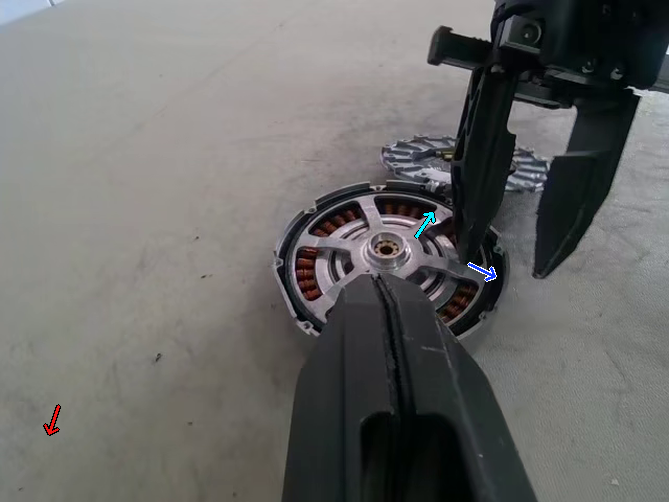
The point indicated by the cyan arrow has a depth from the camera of 0.187 metres.
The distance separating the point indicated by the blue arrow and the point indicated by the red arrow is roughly 0.182 metres.
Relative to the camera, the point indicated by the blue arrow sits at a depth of 0.165 metres.
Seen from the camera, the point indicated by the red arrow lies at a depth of 0.154 metres.
